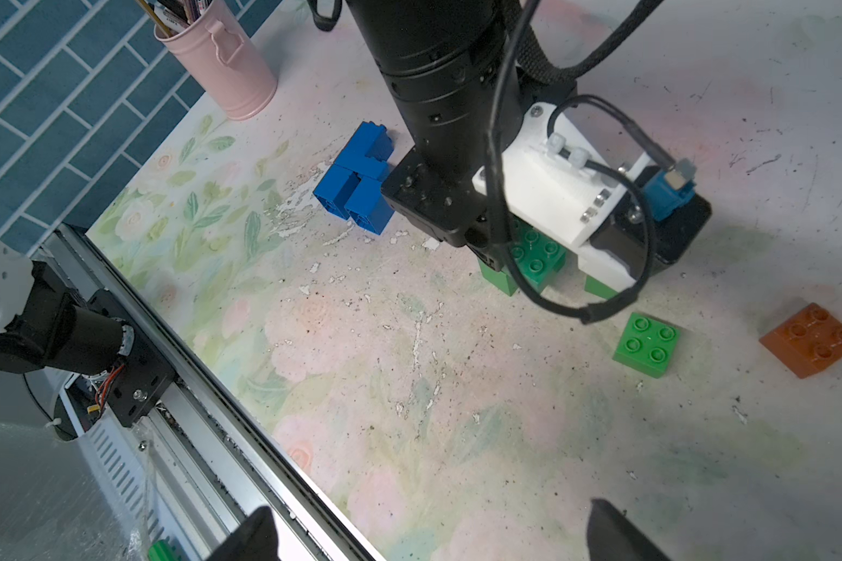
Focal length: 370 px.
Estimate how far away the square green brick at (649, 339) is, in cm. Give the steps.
Real span ≈ 3.5 cm
Edge pixels: (637, 369), (657, 321)
Apparent span = √((657 - 637)² + (369 - 321)²) = 52 px
Depth = focal length × real span / apparent span = 370 × 3.5 / 52 = 24.9 cm
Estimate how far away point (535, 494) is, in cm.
25.8
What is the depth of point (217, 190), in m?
0.496
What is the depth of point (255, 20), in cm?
65.0
